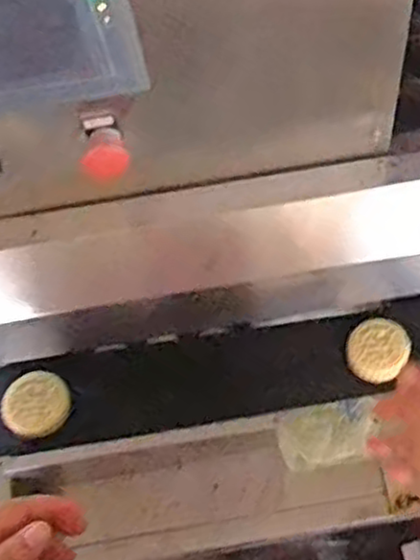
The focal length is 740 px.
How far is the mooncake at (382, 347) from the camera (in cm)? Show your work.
Edge pixels: (378, 317), (378, 384)
Actual span: about 7.9 cm
Span in the image = 384 - 317 = 67 px
Depth = focal length * actual span / span in the image = 740 * 7.9 / 67 = 87.3 cm
